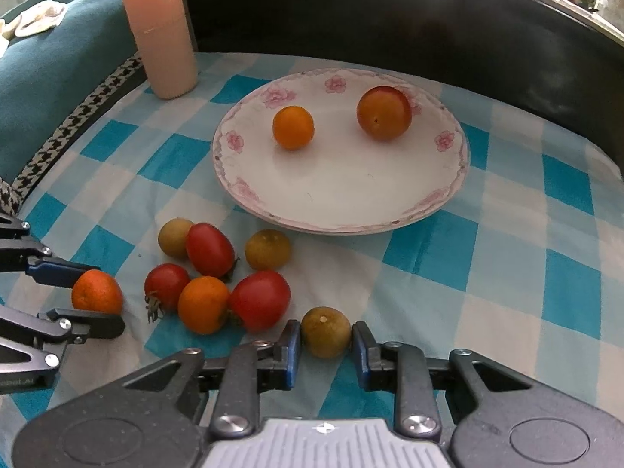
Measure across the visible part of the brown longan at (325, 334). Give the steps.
Real size ≈ 2.5 cm
Edges: (325, 306), (325, 359)
Size in the image = 359 − 306 = 53 px
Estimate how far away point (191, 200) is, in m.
0.224
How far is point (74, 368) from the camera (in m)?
0.157
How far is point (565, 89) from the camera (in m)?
0.212
